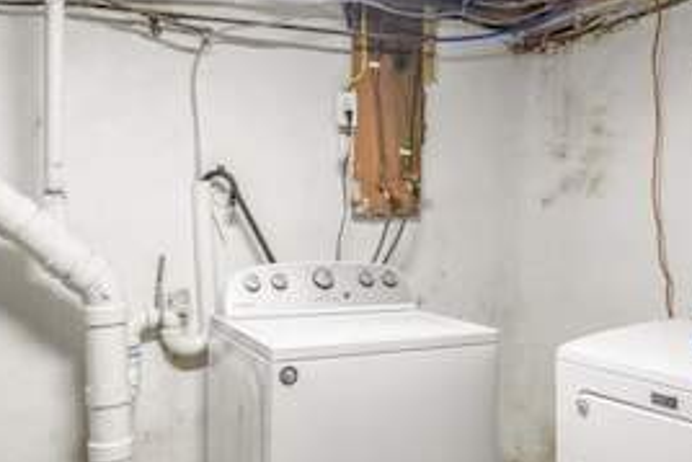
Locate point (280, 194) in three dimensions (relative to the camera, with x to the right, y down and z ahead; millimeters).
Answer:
(-219, -134, 2705)

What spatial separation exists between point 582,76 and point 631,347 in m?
1.51

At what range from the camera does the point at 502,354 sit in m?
3.12

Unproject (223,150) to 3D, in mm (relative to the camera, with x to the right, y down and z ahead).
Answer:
(-407, -283, 2620)

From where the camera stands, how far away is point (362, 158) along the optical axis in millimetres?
2778

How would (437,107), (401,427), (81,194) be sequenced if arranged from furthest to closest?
(437,107)
(81,194)
(401,427)

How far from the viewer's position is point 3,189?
217 cm

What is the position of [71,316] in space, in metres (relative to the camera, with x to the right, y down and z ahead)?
(-0.85, 0.27, 2.45)

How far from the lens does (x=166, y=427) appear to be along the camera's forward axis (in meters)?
2.57

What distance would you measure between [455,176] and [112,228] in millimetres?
1318

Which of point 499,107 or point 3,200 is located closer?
point 3,200

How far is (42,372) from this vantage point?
243cm

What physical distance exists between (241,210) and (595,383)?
57.7 inches

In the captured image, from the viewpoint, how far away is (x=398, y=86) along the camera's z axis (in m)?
2.82

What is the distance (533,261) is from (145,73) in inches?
66.2

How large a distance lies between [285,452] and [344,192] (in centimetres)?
121

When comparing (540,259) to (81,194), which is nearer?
(81,194)

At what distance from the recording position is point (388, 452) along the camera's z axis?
190cm

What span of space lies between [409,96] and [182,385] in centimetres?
136

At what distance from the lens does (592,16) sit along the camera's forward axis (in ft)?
8.80

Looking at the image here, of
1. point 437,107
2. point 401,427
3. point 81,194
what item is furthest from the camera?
point 437,107

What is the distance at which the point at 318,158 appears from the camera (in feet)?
9.02

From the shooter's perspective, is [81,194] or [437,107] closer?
[81,194]
